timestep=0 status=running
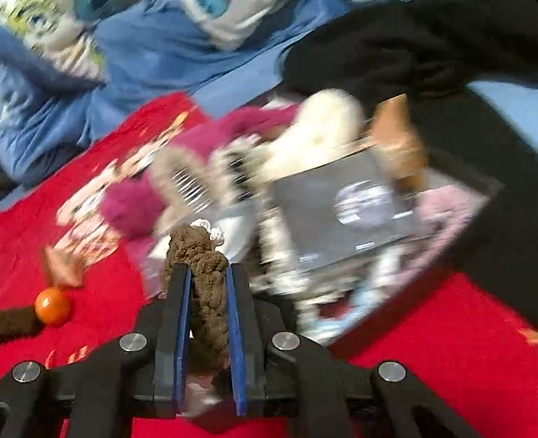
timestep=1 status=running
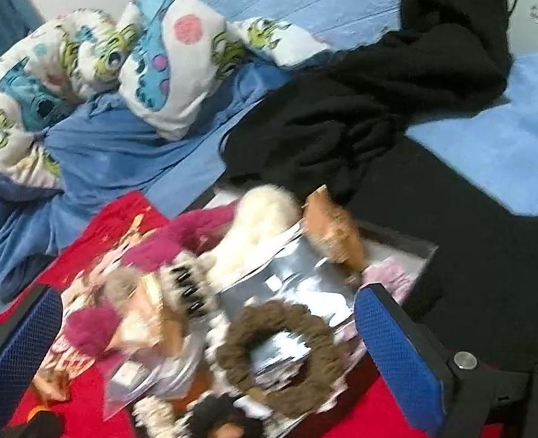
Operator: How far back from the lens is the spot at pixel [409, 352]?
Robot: 8.1 centimeters
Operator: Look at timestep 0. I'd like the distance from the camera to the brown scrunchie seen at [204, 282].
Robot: 11.5 centimeters
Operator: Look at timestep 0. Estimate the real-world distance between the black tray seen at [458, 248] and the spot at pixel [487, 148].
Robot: 12.2 centimeters
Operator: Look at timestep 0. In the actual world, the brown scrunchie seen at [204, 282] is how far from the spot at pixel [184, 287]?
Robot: 1.3 centimeters
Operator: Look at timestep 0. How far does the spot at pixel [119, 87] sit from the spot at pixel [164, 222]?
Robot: 70.6 centimeters
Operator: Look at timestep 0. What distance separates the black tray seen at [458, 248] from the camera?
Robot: 17.1 centimeters
